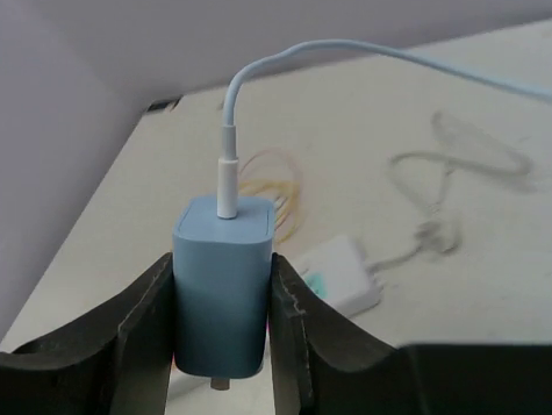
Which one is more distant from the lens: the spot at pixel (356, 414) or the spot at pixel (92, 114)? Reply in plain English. The spot at pixel (92, 114) is farther.
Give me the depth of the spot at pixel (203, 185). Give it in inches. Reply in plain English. Estimated at 28.7 inches.
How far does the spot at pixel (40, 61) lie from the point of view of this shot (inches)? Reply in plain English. About 35.1 inches from the camera.
